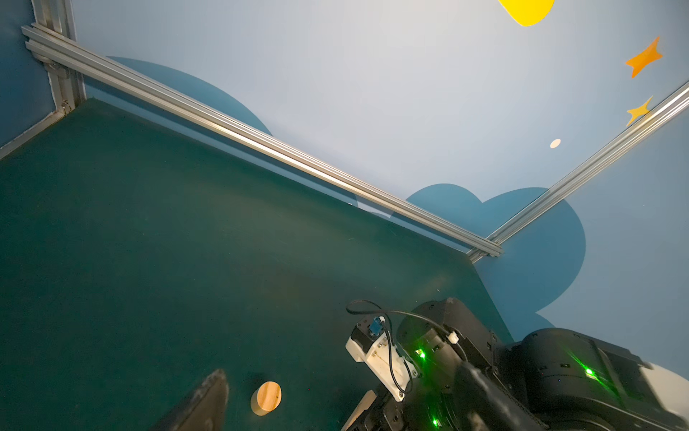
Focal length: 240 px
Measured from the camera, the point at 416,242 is 75.2 cm away.
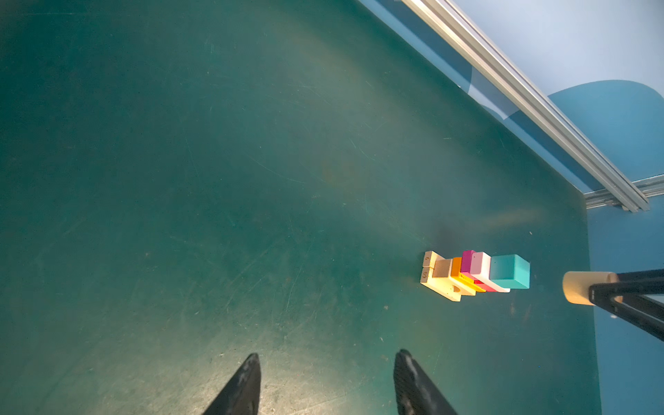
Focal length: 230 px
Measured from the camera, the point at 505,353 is 41.5 cm away.
